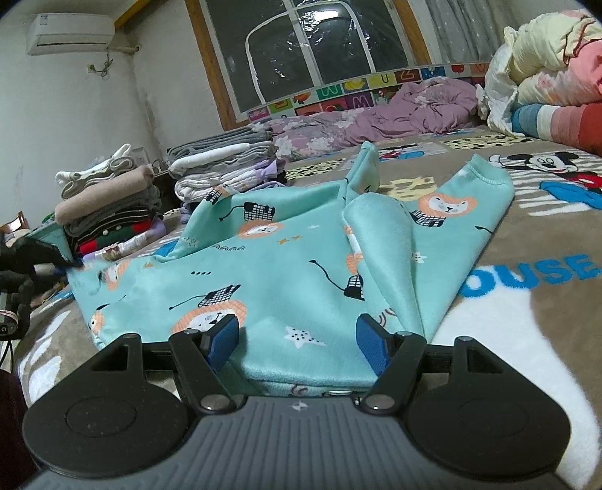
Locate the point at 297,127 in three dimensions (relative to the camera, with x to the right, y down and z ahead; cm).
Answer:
(0.0, -75.5, 156.4)

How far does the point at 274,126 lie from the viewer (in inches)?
64.98

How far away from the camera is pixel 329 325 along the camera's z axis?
0.501ft

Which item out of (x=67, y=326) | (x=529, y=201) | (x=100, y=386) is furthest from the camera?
(x=67, y=326)

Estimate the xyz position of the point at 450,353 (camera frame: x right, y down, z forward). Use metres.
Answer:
(0.050, 0.032, 0.077)

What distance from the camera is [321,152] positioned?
4.574 ft

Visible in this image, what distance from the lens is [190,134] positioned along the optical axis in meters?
2.043

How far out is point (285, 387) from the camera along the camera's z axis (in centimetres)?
11.8

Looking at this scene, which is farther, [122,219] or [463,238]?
[122,219]

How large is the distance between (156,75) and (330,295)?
2633mm

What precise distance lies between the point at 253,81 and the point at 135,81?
48.93 inches

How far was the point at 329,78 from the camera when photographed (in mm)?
1571

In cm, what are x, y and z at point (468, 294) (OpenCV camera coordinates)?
(10.2, 2.4, 14.4)

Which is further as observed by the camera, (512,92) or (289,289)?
(512,92)

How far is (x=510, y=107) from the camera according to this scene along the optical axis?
624 millimetres

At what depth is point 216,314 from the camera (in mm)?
191

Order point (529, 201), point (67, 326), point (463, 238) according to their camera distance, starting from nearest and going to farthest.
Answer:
point (463, 238)
point (529, 201)
point (67, 326)

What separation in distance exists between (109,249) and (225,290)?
1.573 ft

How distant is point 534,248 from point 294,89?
1894 millimetres

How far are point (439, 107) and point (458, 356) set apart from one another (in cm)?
144.8

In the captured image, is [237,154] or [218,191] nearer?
[218,191]

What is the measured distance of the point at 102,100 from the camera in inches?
63.02

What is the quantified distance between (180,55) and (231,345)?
2.504 metres
